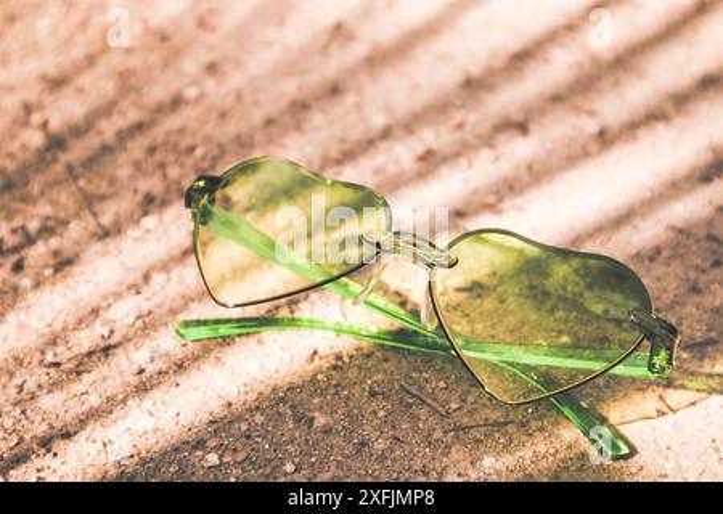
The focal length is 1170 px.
(1) How wide does the green tinted lens at (x=535, y=314) measure?
[A] 4.7 inches
[B] 2.3 inches
Solution: [B] 2.3 inches
(2) Depth estimate for the green tinted lens at (x=535, y=314), please.
[A] 25.8 inches
[B] 6.3 inches
[C] 12.8 inches
Solution: [C] 12.8 inches
(3) Depth to the green sunglasses at (x=466, y=283), please.
[A] 13.1 inches
[B] 23.6 inches
[C] 7.2 inches
Solution: [A] 13.1 inches
(4) The green sunglasses at (x=466, y=283), length end to end?
[A] 2.1 inches
[B] 9.2 inches
[C] 5.6 inches
[D] 3.5 inches
Solution: [C] 5.6 inches
(5) Actual length of the sunglasses nose bridge at (x=415, y=249), please.
[A] 1.3 inches
[B] 0.9 inches
Solution: [B] 0.9 inches
